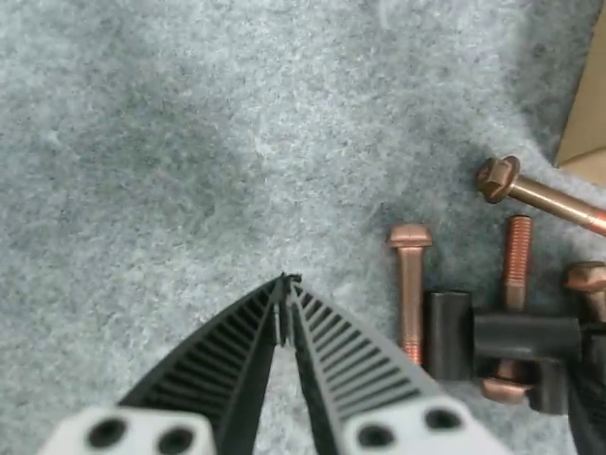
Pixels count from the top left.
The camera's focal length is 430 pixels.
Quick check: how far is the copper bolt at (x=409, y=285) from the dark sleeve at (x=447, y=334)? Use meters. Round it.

0.02 m

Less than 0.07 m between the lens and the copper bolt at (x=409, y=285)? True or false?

false

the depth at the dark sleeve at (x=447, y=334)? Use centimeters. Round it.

17 cm

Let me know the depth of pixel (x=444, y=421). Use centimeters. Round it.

8 cm

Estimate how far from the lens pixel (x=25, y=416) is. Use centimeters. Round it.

17 cm

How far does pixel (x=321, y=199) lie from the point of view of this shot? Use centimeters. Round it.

18 cm

